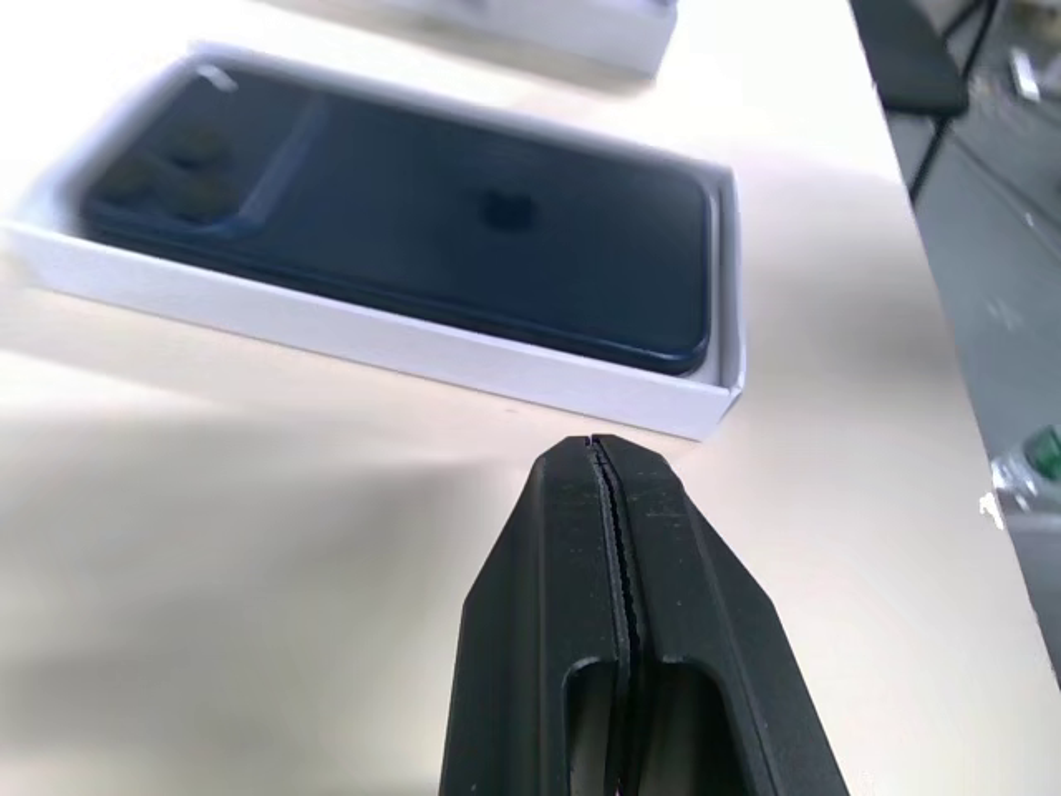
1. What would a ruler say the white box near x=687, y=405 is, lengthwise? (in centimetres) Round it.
about 17 centimeters
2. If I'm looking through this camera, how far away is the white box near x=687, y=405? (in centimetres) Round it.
about 15 centimeters
